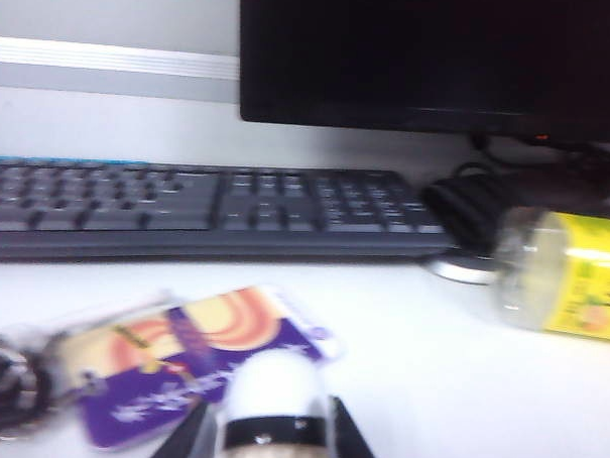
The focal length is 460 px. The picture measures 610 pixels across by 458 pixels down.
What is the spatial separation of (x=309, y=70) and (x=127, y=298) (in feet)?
0.54

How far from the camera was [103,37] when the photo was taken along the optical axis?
14.30 inches

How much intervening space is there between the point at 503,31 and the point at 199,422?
0.891 ft

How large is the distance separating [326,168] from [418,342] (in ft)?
0.69

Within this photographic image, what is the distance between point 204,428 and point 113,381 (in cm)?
11.2

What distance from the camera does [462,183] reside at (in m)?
0.34

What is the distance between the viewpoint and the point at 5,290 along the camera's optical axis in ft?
0.79

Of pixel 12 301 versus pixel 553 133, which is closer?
pixel 12 301

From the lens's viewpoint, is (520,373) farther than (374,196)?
No

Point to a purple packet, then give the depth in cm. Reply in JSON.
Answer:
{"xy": [189, 364], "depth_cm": 19.5}

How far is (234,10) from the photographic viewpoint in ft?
1.19

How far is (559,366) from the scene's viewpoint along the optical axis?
21.9 cm

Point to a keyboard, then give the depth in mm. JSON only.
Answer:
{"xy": [189, 198], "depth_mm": 308}

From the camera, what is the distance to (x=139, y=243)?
26.1 cm

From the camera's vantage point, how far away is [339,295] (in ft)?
0.85

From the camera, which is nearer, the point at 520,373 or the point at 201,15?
the point at 520,373

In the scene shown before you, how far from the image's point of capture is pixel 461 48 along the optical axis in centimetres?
27.0

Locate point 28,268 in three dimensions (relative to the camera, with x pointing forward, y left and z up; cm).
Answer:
(26.0, 15.4, -2.2)

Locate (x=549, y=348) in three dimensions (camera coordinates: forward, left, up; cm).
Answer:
(23.1, -12.4, -6.1)
